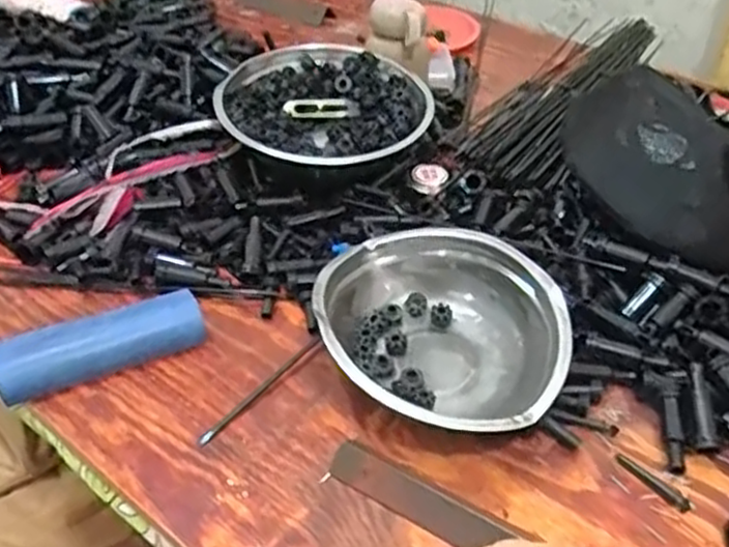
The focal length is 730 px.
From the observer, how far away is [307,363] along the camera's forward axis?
1.986 feet

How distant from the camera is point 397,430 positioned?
557 mm

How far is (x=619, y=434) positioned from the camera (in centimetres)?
55.6

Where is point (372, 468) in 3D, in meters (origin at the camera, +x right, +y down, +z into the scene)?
(0.005, 0.137, 0.512)

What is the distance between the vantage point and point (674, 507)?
0.52 meters

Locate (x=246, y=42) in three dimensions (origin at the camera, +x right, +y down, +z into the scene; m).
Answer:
(-0.170, -0.334, 1.059)

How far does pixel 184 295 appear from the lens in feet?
2.05

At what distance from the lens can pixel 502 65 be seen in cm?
110.6

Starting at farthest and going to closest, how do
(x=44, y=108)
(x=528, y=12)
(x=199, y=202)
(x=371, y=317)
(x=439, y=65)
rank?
(x=528, y=12) → (x=439, y=65) → (x=44, y=108) → (x=199, y=202) → (x=371, y=317)

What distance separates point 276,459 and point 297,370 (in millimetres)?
85

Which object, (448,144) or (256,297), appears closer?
(256,297)

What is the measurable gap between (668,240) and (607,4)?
1.51 metres

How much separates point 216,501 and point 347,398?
12.8 cm

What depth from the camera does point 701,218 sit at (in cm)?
64.8

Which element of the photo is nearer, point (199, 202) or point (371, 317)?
point (371, 317)

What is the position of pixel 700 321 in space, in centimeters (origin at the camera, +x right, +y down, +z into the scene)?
(28.0, 4.0, 60.8)

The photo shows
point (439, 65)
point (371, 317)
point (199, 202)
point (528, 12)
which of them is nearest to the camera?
point (371, 317)

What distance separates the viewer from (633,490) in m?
0.52

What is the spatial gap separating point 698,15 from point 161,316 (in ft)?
5.47

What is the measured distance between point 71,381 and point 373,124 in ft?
1.35

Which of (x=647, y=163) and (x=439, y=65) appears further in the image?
(x=439, y=65)

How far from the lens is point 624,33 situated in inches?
44.68

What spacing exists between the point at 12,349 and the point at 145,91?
379mm
